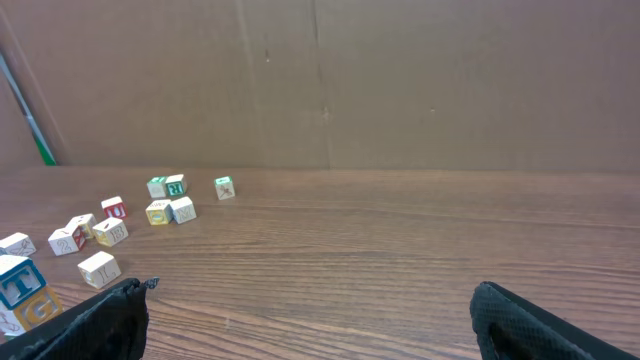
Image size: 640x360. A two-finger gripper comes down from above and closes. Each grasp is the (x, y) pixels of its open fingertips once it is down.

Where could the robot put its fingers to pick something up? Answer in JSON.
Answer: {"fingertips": [[78, 284], [126, 266]]}

